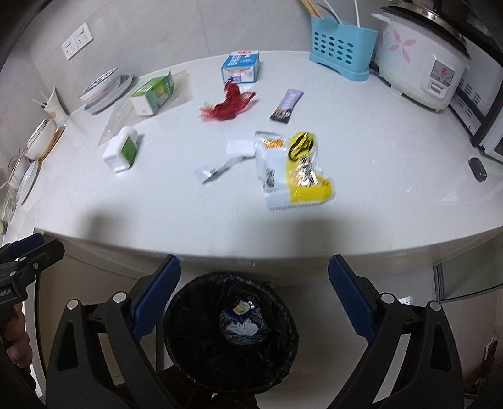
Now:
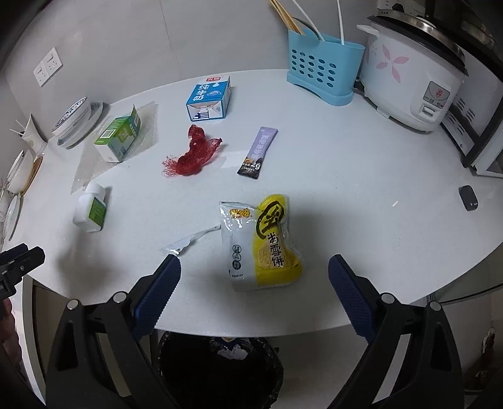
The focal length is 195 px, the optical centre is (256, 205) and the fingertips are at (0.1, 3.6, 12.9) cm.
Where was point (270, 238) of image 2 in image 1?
[301, 160]
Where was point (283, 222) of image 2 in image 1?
[313, 152]
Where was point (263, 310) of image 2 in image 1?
[295, 229]
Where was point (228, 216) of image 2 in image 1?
[262, 145]
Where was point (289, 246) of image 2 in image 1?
[318, 172]
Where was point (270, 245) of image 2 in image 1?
[301, 166]
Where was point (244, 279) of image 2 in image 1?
[277, 195]
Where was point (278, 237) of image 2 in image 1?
[308, 159]
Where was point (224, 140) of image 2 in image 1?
[256, 95]
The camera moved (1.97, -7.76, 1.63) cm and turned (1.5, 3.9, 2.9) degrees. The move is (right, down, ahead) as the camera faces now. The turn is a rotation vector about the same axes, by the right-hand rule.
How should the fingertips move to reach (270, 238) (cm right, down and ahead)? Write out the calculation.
In image 1: (301, 160)
Lens distortion: small
With the camera's turn undone = (301, 160) rotated by (-1.5, -3.9, -2.9) degrees = (285, 164)
Shift in y = 164 - 238 = -74 px
Pixels from centre = 164 - 205 = -41 px
Depth = (focal length * move down - pixels from centre * move ahead) / shift = (195 * (-7.76) - (-41) * 1.63) / (-74) = (-1513.2 - (-66.83)) / (-74) = -1446.37 / (-74) = 19.5 cm
Right of the camera = (x - centre x) * depth / focal length = (270 - 256) * 19.5 / 195 = 1.4 cm
Down from the camera = (y - centre y) * depth / focal length = (238 - 205) * 19.5 / 195 = 3.3 cm
Offset = (right, down, depth) - fingertips = (1.4, 3.3, 19.5) - (0.1, 3.6, 12.9) = (1.3, -0.3, 6.6) cm
If I closed now, would that point be between the fingertips? no
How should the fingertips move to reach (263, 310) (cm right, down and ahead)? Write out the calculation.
In image 1: (295, 229)
Lens distortion: too large to triangulate
Depth by eye ≈ 17.4 cm
Right of the camera ≈ 0.7 cm
Down from the camera ≈ 10.5 cm
Offset = (right, down, depth) - fingertips = (0.7, 10.5, 17.4) - (0.1, 3.6, 12.9) = (0.6, 6.9, 4.5) cm
If I closed now, would that point be between the fingertips? no
